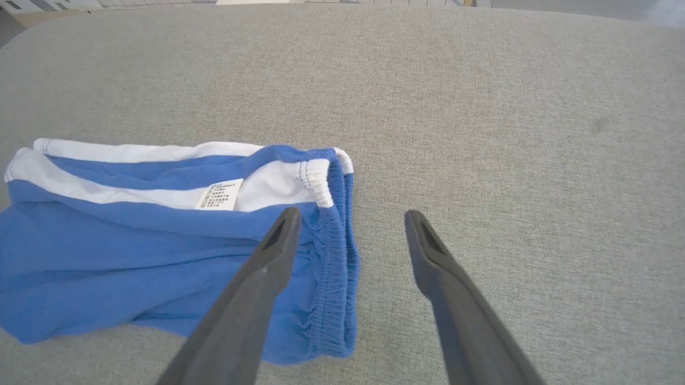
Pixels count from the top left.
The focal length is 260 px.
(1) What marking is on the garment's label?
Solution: rows of small dark print
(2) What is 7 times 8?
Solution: 56
(3) Compute the depth of the point near x=334, y=278 in camera coordinates.
Solution: I'd say 5.6 inches.
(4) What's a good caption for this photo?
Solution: A blue and white garment lies on a grey woven surface in front of a two-fingered gripper.
(5) The spot at pixel x=210, y=184 closer than 5 inches to the lens?
Solution: no
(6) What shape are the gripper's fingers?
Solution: long and narrow with rounded tips
